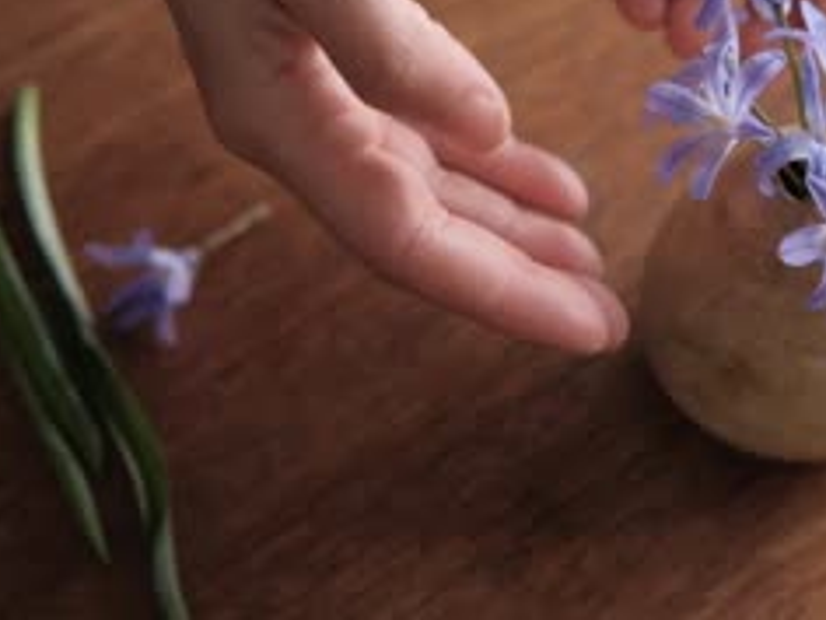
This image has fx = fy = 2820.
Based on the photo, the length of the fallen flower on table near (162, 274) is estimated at 0.05 m.
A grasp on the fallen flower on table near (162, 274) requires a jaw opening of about 0.03 m.
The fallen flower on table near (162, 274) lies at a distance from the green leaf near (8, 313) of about 0.04 m.
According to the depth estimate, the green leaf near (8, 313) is 0.76 m from the camera.
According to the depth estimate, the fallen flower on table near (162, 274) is 0.77 m from the camera.
